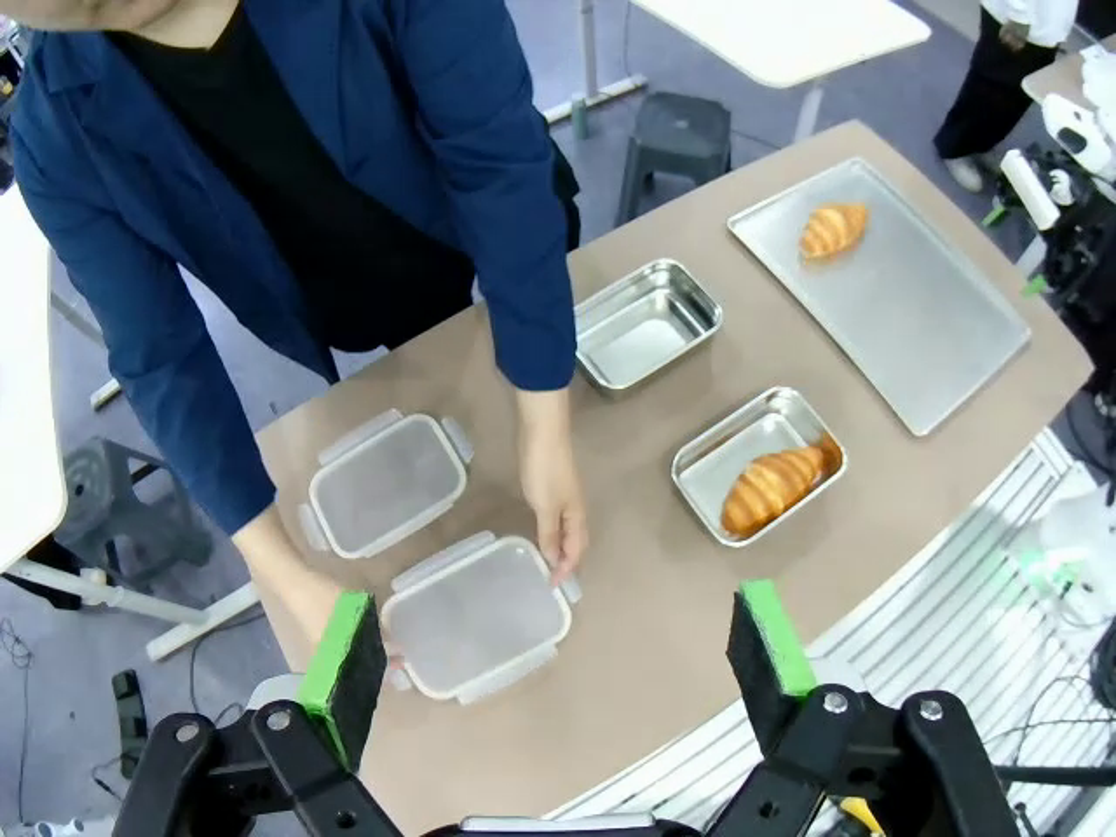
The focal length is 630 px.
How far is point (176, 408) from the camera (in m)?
0.514
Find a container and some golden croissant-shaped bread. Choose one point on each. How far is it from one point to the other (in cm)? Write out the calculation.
Container: at (653, 314), depth ≈ 82.3 cm
Golden croissant-shaped bread: at (834, 227), depth ≈ 80.4 cm
Difference across the image ≈ 29.5 cm
Depth difference = 82.3 − 80.4 = 1.9 cm
Straight-line distance = √(difference across the image² + depth difference²) = √(29.5² + 1.9²) = 29.6 cm
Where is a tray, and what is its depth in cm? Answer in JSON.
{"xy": [912, 313], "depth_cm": 79.2}
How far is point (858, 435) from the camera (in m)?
0.732
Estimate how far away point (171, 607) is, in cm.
144.0
